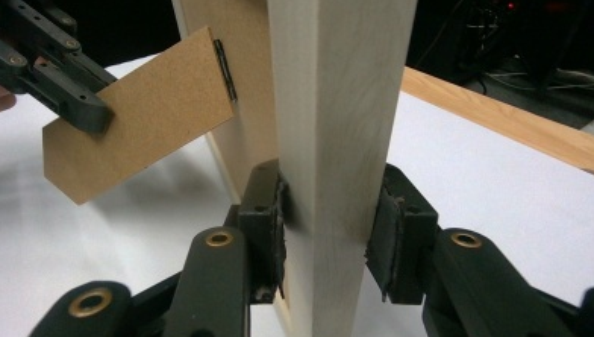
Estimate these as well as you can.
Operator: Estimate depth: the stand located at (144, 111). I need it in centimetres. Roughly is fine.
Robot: Roughly 19cm.
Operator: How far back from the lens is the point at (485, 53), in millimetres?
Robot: Roughly 1636mm.
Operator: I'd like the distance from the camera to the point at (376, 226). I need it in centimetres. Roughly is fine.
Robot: Roughly 9cm.
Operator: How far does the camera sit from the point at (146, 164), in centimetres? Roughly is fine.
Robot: Roughly 20cm.
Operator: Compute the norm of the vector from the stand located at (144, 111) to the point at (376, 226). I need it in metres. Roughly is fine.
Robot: Roughly 0.16m.
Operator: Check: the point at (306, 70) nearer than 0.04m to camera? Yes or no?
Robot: No.
